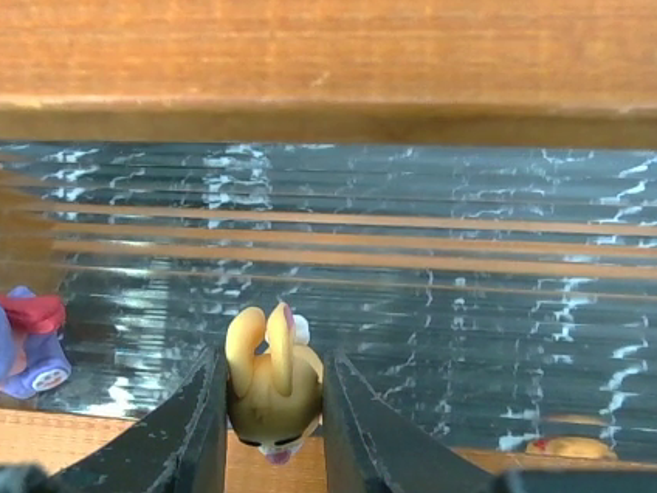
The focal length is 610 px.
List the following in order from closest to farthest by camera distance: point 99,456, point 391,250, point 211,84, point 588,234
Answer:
point 211,84
point 99,456
point 588,234
point 391,250

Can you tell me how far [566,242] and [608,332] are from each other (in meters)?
0.06

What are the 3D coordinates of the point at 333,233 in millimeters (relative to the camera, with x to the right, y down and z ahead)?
(3, -7, 346)

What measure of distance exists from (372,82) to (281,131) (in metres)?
0.01

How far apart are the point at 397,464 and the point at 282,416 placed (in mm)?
56

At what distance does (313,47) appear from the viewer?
0.06 metres

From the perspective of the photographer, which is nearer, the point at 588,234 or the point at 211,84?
the point at 211,84

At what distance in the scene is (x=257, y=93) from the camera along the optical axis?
0.194 feet

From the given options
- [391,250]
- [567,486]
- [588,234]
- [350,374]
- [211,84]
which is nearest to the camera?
[567,486]

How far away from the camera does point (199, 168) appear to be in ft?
1.20

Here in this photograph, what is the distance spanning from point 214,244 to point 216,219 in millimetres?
15

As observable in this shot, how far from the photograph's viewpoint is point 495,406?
1.058ft

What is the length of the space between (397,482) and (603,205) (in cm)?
28.2

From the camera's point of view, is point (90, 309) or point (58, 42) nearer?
point (58, 42)

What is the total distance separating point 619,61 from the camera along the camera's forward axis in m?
0.06

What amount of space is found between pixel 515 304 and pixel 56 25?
308 millimetres

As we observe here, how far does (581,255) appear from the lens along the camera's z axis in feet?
1.03

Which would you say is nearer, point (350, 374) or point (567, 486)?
point (567, 486)

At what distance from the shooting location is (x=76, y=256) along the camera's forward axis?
1.153 ft

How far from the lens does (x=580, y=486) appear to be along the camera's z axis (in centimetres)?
3.4

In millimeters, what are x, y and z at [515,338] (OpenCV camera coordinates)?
(101, 50, 334)

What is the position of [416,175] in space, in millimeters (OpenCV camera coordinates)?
(48, -39, 346)

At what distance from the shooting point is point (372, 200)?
346mm
